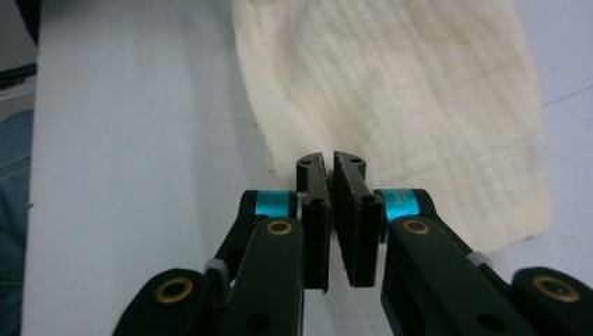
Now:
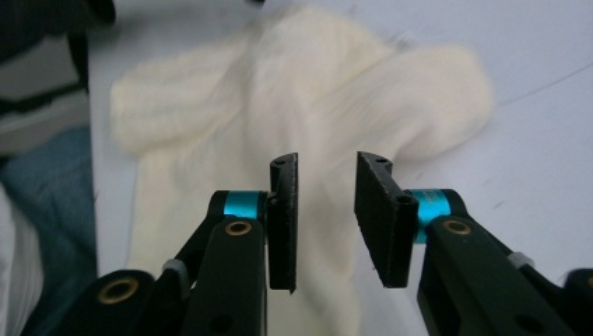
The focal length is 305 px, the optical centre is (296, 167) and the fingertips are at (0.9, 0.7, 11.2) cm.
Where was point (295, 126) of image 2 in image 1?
[289, 126]
